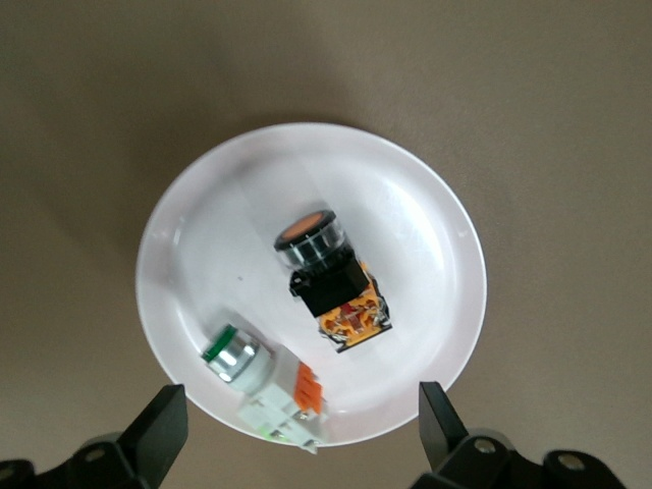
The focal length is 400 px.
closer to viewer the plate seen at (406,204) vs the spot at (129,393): The plate seen at (406,204)
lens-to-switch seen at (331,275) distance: 18.9 centimetres
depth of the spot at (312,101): 19.7 centimetres
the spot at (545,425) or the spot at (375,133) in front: The spot at (375,133)
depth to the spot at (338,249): 18.8 centimetres
